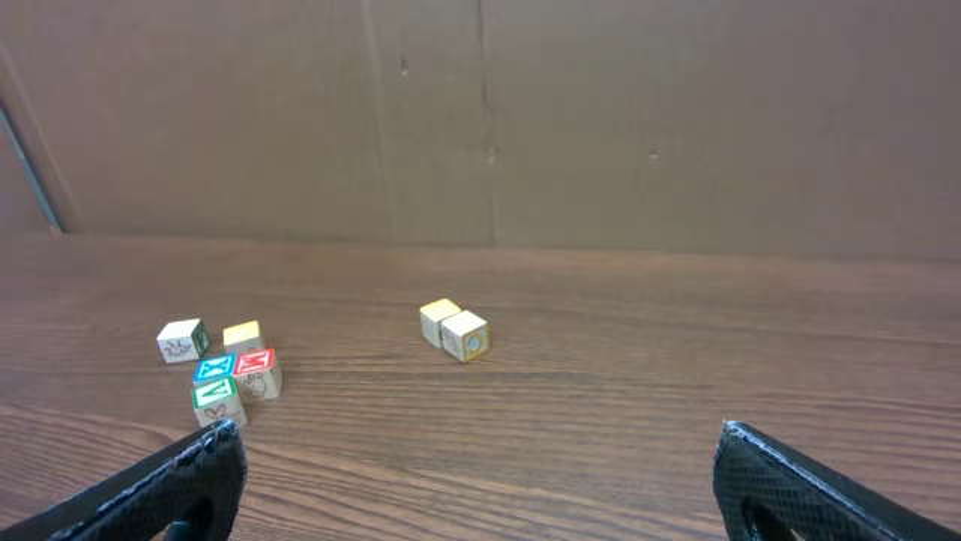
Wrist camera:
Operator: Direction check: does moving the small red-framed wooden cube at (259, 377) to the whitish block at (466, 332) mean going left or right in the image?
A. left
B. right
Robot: B
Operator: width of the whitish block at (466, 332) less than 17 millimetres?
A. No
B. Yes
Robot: A
